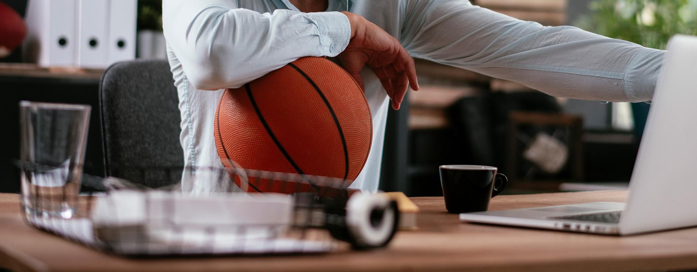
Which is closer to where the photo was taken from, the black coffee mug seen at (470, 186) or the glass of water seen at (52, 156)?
The glass of water.
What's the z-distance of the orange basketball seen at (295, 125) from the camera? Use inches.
61.8 in.
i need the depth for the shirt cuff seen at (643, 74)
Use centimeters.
168.1 cm.
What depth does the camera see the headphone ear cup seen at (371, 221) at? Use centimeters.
107.4 cm.
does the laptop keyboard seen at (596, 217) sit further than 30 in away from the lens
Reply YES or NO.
YES.
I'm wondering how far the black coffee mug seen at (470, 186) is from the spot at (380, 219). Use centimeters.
41.9 cm.
